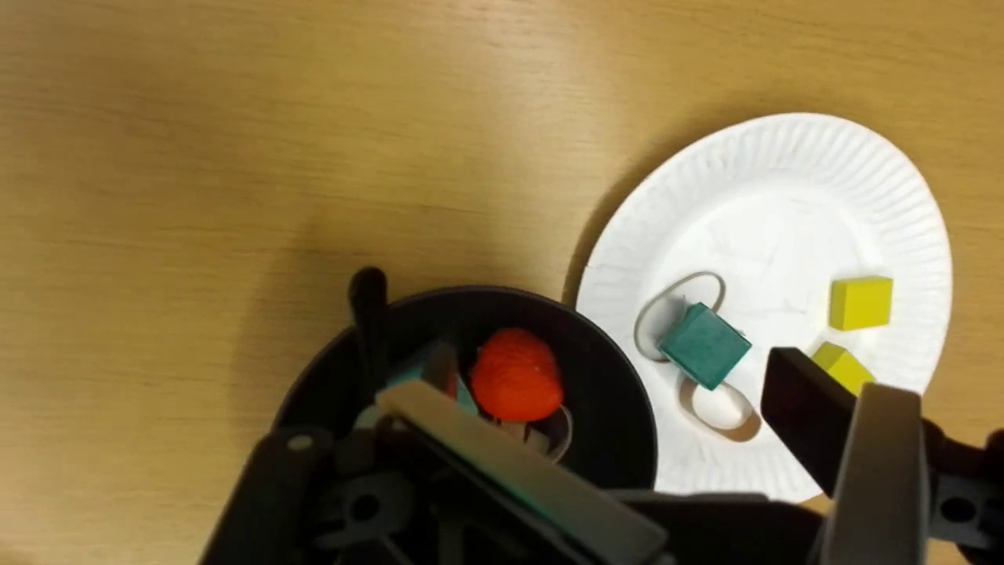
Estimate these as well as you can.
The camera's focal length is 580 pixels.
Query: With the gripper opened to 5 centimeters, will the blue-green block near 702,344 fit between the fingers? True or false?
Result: True
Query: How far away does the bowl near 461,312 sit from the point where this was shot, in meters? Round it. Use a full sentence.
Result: In camera coordinates, the bowl near 461,312 has a depth of 0.27 meters.
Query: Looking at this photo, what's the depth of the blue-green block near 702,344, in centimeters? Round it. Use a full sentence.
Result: From the lens, the blue-green block near 702,344 is about 29 centimeters away.
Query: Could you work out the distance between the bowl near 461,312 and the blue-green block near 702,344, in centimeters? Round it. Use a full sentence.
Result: From the bowl near 461,312 to the blue-green block near 702,344 it is 12 centimeters.
